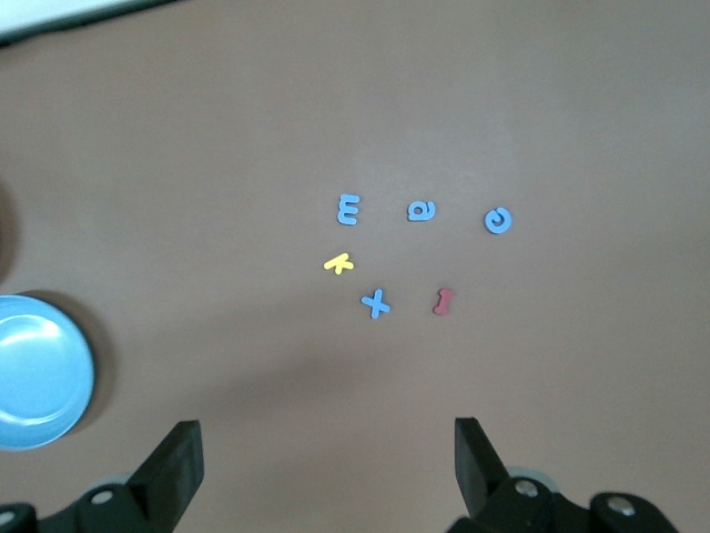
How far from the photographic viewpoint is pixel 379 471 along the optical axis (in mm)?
586

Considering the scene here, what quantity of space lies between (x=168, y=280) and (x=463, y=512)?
513mm

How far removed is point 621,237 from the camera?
1.830 ft

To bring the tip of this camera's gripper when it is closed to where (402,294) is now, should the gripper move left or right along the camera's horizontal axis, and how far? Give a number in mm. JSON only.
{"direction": "right", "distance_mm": 70}

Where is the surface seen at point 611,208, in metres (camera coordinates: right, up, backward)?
(0.331, 0.078, -0.555)

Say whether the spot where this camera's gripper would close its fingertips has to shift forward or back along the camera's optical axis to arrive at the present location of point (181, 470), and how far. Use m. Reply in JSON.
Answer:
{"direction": "back", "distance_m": 0.033}

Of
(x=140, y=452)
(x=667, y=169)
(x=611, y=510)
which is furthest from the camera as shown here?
(x=140, y=452)

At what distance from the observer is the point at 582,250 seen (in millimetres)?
560

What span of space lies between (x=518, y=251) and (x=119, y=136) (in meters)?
0.55

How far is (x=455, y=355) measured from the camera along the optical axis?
22.56 inches

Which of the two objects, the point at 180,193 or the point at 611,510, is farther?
the point at 180,193

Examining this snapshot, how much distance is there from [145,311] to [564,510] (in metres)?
0.58

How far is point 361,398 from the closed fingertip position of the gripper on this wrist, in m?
0.43

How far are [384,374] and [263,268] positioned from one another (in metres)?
0.21

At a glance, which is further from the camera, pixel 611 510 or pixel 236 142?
pixel 236 142

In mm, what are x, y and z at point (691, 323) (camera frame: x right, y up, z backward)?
(445, -74, -566)

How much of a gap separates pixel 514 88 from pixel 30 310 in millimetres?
683

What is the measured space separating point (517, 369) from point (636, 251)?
0.22 meters

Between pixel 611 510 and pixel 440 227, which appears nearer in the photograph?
pixel 611 510

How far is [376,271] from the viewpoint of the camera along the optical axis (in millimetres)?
567

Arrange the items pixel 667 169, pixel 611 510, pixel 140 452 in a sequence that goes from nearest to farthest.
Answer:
pixel 611 510 → pixel 667 169 → pixel 140 452

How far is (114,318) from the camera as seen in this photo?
57.8 centimetres

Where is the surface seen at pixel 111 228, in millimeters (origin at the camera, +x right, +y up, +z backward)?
(-328, 53, -568)

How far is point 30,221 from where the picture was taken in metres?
0.57

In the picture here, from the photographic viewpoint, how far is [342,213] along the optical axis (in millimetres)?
556

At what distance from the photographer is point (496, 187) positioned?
55.6 centimetres

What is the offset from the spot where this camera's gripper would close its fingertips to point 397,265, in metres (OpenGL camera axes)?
(0.063, 0.063, -0.402)
